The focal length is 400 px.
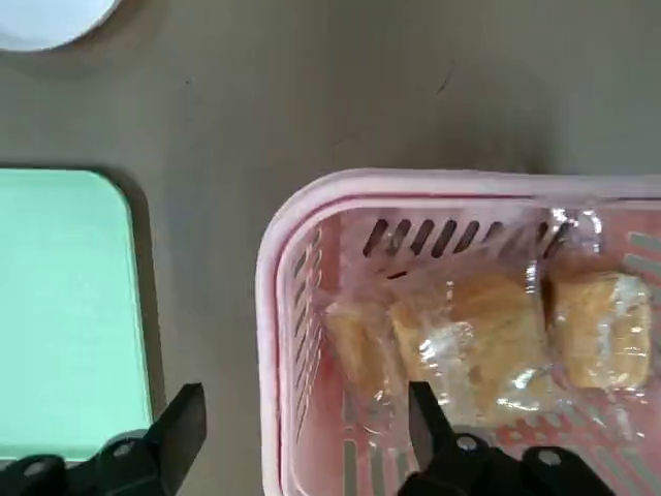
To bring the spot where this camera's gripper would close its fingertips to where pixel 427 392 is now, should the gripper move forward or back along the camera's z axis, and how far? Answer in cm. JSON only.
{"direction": "back", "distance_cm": 2.4}

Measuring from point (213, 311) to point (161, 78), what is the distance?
7.46 inches

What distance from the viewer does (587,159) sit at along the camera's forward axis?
0.993 ft

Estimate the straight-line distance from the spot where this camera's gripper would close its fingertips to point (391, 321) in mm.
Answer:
84

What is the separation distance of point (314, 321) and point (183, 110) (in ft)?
0.620

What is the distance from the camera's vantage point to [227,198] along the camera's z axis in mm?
320

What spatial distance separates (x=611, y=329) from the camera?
0.784 feet

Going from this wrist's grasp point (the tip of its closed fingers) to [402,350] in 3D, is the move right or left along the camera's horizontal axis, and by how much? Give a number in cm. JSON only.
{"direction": "right", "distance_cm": 4.7}

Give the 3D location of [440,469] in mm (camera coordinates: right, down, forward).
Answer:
(24, 49, 89)

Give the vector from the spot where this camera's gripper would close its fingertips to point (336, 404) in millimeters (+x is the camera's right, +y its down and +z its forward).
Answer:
(12, 58, 135)

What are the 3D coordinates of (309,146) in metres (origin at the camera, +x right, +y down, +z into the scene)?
(-0.017, -0.080, 0.308)

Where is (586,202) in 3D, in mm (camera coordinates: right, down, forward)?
(104, -20, 162)

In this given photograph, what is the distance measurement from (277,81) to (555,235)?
0.804 ft

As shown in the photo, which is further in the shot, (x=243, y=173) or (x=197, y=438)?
(x=243, y=173)

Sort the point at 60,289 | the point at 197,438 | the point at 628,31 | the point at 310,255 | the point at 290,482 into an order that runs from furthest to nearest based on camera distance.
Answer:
the point at 60,289
the point at 628,31
the point at 310,255
the point at 290,482
the point at 197,438

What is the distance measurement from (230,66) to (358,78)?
0.096 meters

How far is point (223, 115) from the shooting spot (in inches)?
11.99

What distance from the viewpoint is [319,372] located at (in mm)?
307

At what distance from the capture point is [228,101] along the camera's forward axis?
11.90 inches

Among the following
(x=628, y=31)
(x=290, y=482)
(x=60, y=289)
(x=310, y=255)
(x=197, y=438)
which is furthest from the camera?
(x=60, y=289)

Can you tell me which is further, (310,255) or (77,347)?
(77,347)

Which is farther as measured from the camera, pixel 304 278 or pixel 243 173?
pixel 243 173

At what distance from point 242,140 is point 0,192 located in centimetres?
20.2

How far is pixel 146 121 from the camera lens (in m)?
0.308

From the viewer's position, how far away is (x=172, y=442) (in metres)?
0.115

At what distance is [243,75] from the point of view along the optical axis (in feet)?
0.976

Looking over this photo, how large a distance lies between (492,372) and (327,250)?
0.496 ft
